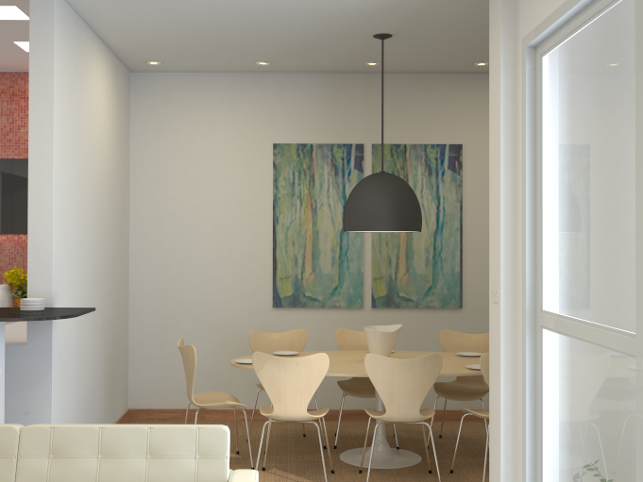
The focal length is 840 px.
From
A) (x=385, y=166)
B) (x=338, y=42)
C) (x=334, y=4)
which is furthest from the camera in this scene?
(x=385, y=166)

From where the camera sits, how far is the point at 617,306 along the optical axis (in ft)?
11.1

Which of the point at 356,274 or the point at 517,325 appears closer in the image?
the point at 517,325

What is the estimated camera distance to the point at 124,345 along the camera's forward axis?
24.2ft

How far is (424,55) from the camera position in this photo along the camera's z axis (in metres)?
7.02

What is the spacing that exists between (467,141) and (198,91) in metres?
2.51

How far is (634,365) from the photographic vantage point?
322 cm

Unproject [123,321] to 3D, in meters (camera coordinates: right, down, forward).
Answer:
(-1.75, 0.71, 7.32)

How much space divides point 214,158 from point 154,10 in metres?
2.16

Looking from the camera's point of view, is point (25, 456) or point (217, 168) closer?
point (25, 456)

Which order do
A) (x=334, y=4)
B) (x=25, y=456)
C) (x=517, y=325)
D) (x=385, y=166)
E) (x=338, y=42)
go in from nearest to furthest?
(x=25, y=456), (x=517, y=325), (x=334, y=4), (x=338, y=42), (x=385, y=166)

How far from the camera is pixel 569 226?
155 inches

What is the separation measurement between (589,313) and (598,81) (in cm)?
100

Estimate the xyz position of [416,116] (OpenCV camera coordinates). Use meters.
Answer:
(0.87, -1.14, 7.70)

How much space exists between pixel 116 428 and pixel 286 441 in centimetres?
386

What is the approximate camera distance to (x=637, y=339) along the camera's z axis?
10.3 feet

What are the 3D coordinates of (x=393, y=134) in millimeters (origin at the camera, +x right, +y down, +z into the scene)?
(656, -980, 7695)

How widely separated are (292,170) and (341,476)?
2.94 metres

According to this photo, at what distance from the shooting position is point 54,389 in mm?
5156

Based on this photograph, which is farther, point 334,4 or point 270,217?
point 270,217

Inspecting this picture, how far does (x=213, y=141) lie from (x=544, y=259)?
4.06m

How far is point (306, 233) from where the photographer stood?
301 inches

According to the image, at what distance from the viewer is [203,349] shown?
7618 mm
